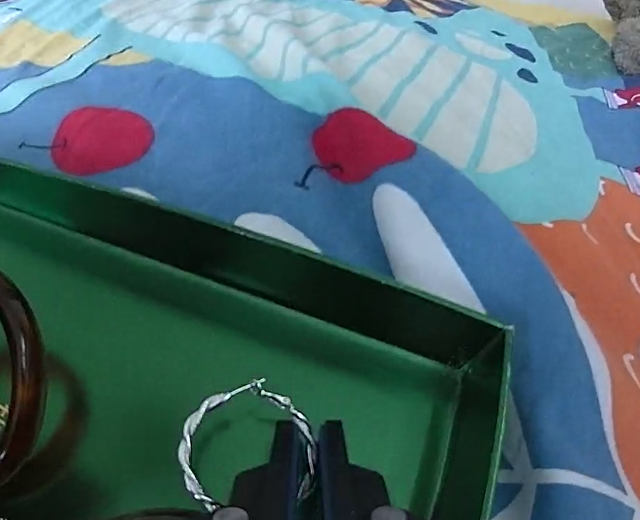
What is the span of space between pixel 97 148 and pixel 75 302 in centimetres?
9.2

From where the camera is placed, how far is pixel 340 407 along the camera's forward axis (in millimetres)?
132

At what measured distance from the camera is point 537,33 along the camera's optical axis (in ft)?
1.759

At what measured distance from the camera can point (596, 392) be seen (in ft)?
0.402

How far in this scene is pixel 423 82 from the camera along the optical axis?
11.48 inches

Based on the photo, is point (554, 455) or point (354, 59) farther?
point (354, 59)

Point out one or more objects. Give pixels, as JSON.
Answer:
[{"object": "twisted silver hoop", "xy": [185, 449]}]

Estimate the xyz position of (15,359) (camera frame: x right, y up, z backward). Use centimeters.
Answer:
(-8.5, -2.5, -9.8)

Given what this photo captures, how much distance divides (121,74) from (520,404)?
288 millimetres

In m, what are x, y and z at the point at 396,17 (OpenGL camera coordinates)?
(0.083, 0.266, -0.417)

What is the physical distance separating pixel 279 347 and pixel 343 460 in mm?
57

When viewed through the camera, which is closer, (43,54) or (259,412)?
(259,412)

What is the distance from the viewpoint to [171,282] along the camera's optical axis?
15.2 centimetres

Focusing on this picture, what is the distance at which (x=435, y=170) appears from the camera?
0.187 metres

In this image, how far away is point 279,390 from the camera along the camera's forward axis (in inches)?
5.24

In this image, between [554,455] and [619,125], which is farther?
[619,125]

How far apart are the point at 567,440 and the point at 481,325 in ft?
0.152

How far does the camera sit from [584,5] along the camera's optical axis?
884mm
